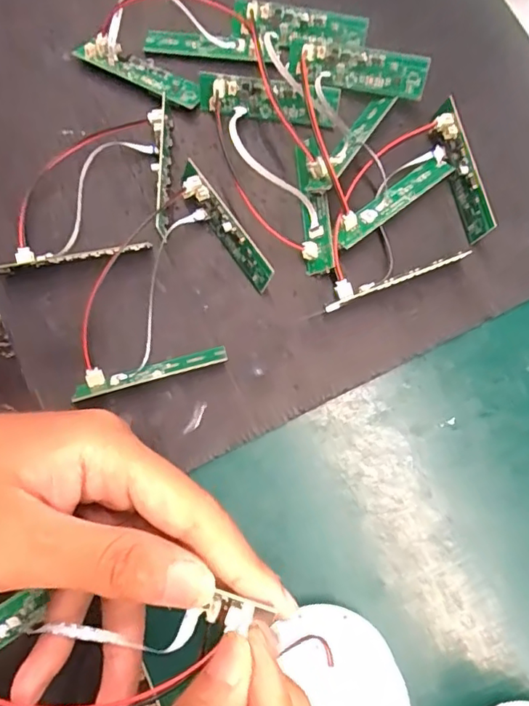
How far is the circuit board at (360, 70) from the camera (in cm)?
31.3
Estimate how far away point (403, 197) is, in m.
0.301
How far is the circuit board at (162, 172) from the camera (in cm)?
30.5
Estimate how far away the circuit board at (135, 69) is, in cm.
32.1
